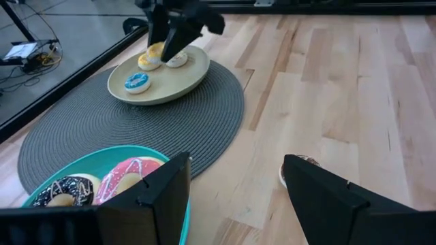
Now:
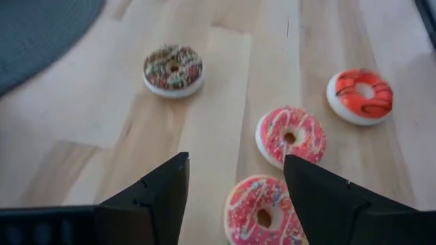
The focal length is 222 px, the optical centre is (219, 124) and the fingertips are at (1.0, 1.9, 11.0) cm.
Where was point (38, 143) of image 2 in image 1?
[213, 218]
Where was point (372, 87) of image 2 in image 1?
out of view
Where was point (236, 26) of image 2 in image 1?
[343, 137]
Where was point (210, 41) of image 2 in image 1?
[323, 150]
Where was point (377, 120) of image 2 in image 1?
out of view
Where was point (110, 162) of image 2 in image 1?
[261, 239]
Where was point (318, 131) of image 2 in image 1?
out of view
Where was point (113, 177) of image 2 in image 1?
out of view
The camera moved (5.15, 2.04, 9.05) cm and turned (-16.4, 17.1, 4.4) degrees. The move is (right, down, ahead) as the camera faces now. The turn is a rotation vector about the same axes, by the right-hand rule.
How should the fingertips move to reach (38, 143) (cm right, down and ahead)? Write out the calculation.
Same point in image 1: (213, 218)
Lens distortion: small
Corrected for the turn = (213, 218) rotated by (16.4, -17.1, -4.4) degrees = (152, 155)
Disparity in x = 152 - 38 = 114 px
Pixels from centre = 152 - 219 = -67 px
Depth = (focal length * move right - pixels from centre * move ahead) / disparity = (222 * 5.15 - (-67) * 9.05) / 114 = (1143.3 - (-606.35)) / 114 = 1749.65 / 114 = 15.3 cm
Right of the camera: about -12.7 cm
Down from the camera: about 1.3 cm
Offset = (right, down, depth) - fingertips = (-12.7, 1.3, 15.3) - (1.0, 1.9, 11.0) = (-13.7, -0.6, 4.3) cm
Between the fingers? no
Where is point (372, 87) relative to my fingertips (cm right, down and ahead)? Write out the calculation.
Same point in image 1: out of view, so can't triangulate
Depth by eye: about 17.2 cm
Right of the camera: about 12.0 cm
Down from the camera: about -3.0 cm
Offset = (right, down, depth) - fingertips = (12.0, -3.0, 17.2) - (1.0, 1.9, 11.0) = (11.0, -4.9, 6.2) cm
Between the fingers? no
